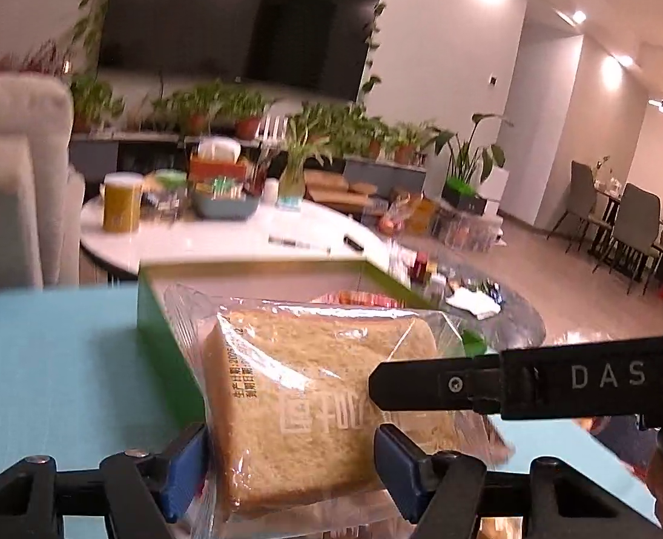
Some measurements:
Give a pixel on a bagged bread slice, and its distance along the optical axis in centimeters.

(x=315, y=405), 14 centimetres

